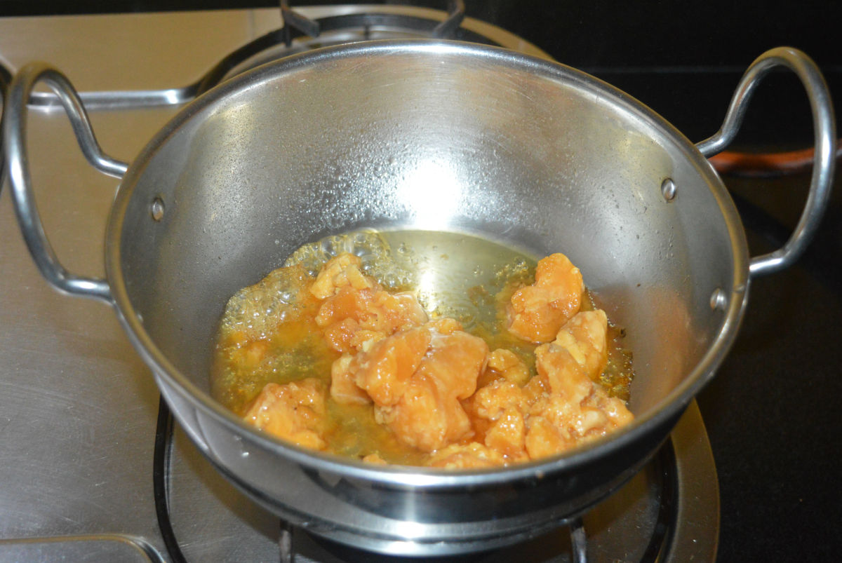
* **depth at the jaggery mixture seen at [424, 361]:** 36.8 cm
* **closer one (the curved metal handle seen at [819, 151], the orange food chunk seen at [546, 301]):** the curved metal handle
